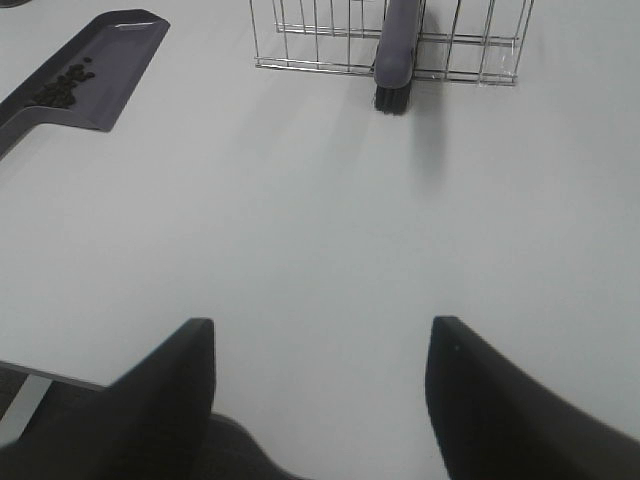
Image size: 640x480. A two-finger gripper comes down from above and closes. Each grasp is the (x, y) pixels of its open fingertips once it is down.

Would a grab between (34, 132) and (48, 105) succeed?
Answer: Yes

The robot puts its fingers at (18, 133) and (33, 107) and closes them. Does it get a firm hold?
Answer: Yes

